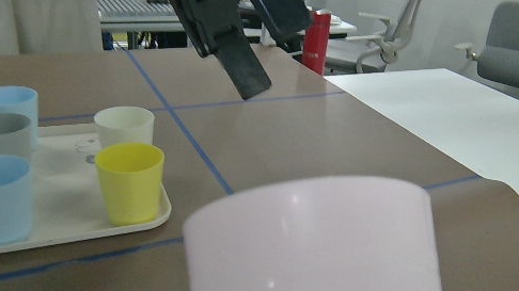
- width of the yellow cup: 66 mm.
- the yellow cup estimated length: 97 mm.
